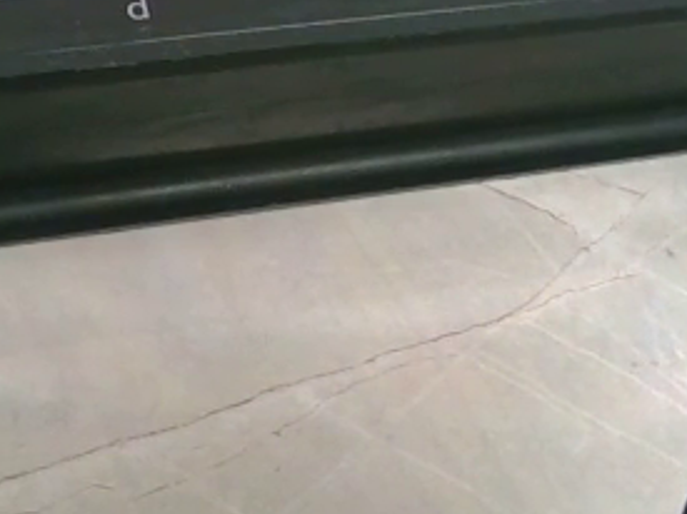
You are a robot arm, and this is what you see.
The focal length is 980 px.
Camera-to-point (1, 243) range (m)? 0.159
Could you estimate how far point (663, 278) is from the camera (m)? 0.184
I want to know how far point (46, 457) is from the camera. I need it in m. 0.144
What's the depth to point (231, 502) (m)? 0.148
